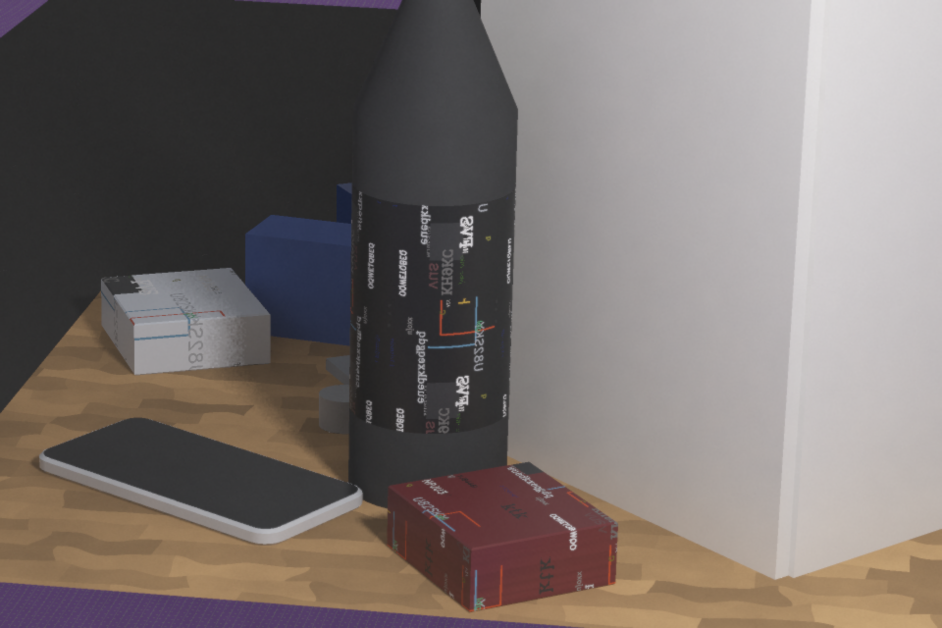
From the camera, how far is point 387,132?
4.379 ft

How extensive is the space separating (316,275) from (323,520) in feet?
0.86

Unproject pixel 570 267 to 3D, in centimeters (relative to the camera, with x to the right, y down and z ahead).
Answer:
(4.7, -2.2, 139.5)

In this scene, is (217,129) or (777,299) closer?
(777,299)

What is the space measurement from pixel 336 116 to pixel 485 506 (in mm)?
797

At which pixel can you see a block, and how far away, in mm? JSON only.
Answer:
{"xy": [302, 277], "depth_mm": 1606}

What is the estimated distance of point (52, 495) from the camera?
4.581ft

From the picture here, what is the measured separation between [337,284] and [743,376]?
1.142 ft

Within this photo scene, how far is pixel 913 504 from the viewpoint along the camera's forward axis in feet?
4.48

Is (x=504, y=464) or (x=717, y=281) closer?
(x=717, y=281)

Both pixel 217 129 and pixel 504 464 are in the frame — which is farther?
pixel 217 129

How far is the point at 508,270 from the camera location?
1374 mm

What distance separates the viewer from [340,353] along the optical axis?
159.7cm

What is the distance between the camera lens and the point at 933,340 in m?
1.34

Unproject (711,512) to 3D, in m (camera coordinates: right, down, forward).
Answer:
(0.110, 0.090, 1.348)

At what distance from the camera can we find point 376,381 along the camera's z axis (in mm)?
1375

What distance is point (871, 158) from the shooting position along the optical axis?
128.4 centimetres

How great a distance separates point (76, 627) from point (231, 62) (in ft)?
3.19
